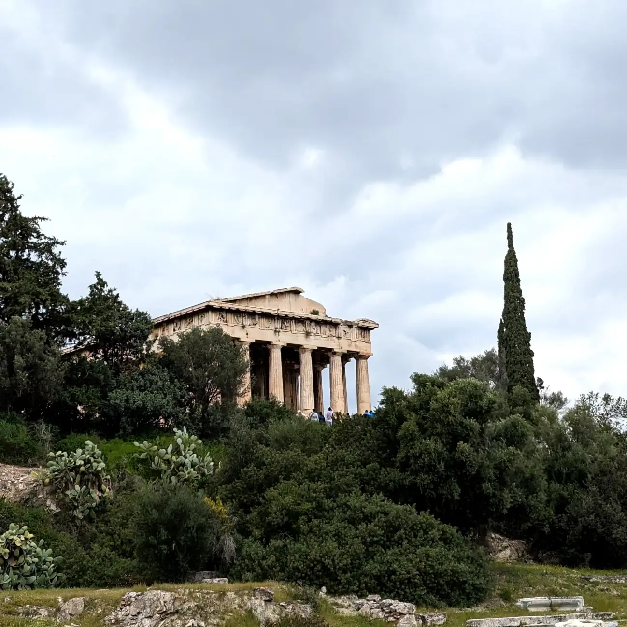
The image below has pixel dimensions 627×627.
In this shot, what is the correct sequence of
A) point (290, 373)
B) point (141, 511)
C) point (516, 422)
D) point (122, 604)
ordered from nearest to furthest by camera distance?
point (122, 604)
point (141, 511)
point (516, 422)
point (290, 373)

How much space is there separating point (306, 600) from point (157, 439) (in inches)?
465

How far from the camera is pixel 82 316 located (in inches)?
1252

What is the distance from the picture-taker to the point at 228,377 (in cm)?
3444

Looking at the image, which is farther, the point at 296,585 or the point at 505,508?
the point at 505,508

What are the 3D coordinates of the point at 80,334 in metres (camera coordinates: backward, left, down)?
(-32.34, 9.01, 0.81)

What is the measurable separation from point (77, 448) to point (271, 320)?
20.5m

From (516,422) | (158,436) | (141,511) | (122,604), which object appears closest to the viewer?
(122,604)

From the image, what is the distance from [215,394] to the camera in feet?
114

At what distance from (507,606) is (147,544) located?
862 centimetres

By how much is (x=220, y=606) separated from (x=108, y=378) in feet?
53.7

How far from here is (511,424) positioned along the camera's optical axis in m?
23.8

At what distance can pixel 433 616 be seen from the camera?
17.8 metres

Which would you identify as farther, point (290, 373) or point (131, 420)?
point (290, 373)

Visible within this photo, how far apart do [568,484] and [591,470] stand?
0.92 meters

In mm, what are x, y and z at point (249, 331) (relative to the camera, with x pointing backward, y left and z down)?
(-45625, 3499, 990)

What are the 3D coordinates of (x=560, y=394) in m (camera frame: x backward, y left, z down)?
(-53.12, -15.70, 5.15)

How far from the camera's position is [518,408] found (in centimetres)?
3416

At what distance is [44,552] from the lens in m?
20.2

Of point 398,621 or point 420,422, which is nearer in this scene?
point 398,621

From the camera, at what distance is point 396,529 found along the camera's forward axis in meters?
20.8

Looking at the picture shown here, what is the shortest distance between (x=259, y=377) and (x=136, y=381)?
61.3ft

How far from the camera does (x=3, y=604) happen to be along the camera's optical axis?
54.7ft
